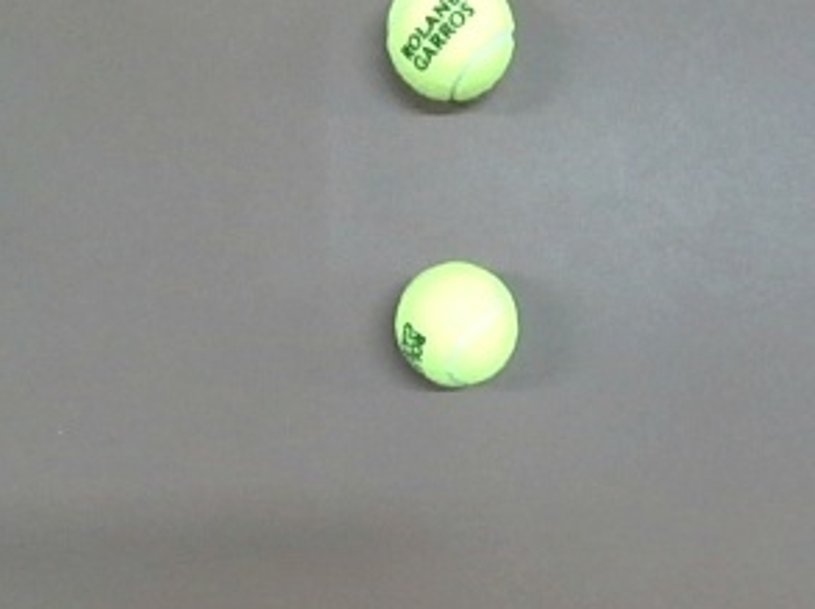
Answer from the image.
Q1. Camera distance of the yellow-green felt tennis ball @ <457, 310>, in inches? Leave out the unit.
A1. 22.4

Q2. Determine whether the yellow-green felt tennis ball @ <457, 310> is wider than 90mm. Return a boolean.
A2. false

